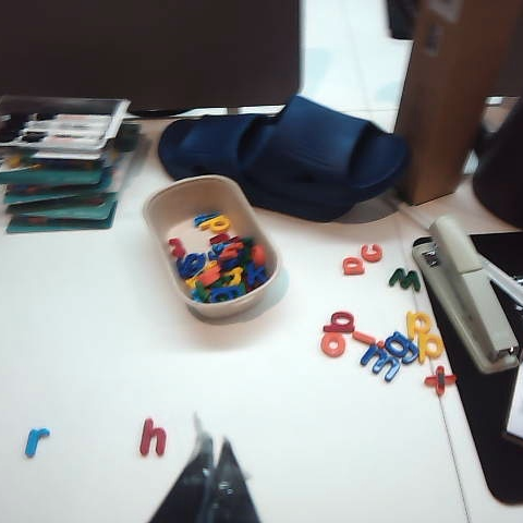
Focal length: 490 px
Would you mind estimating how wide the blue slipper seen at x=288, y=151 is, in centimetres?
13.7 centimetres

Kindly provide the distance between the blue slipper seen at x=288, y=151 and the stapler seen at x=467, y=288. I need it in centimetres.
23.2 centimetres

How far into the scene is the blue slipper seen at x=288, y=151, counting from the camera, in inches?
21.3 inches

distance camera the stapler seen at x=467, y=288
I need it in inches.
18.4 inches

